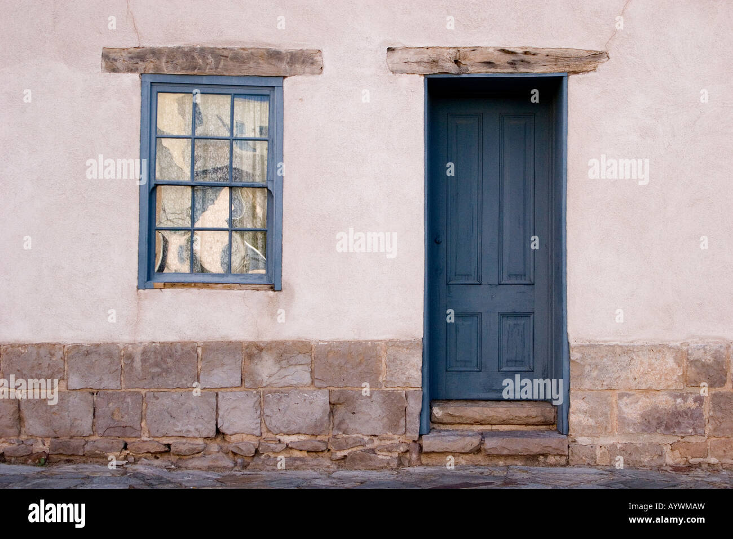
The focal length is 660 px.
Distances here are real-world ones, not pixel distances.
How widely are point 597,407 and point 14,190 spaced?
4649 millimetres

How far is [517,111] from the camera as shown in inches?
210

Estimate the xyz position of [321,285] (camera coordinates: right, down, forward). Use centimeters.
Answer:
(-34, 12, 498)

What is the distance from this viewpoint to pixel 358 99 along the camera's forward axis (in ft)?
16.4

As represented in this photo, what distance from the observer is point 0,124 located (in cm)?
499

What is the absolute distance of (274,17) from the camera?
16.4ft

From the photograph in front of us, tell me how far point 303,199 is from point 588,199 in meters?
2.13

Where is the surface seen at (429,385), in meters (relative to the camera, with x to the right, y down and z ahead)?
(0.50, 0.91, 5.21)

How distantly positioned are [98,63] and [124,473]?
9.98ft

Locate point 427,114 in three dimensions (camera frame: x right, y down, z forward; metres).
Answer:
(0.47, -1.18, 5.04)

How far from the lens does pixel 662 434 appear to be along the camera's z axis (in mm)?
4879

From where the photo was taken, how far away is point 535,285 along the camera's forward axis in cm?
528

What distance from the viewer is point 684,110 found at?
4910mm

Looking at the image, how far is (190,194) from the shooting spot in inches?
200

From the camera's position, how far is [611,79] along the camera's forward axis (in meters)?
4.93

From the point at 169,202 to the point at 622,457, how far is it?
3897mm

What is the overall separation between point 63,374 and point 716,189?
5.03 m

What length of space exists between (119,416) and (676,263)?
4292 millimetres
